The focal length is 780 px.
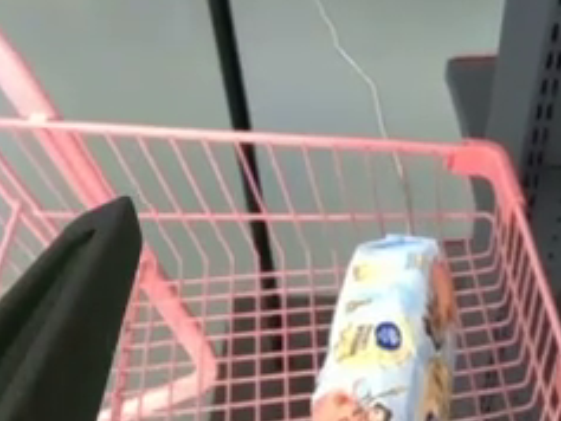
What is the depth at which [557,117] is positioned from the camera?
2.126 feet

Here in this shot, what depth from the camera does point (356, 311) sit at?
54.9cm

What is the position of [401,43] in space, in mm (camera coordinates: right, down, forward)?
(301, -416, 1982)

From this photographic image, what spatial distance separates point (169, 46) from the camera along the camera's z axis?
2137 mm

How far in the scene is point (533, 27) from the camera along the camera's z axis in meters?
0.631

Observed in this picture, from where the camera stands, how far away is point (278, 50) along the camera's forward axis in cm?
199.9

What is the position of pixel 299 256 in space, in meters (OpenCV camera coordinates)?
(0.035, 0.093, 1.543)

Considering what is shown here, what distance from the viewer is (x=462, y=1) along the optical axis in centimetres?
209.2

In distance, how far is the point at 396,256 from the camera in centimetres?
58.5

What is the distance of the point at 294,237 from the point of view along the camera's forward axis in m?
1.588

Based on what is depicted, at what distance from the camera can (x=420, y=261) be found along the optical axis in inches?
22.73

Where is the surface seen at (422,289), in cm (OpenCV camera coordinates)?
(10.1, 5.8, 55.7)
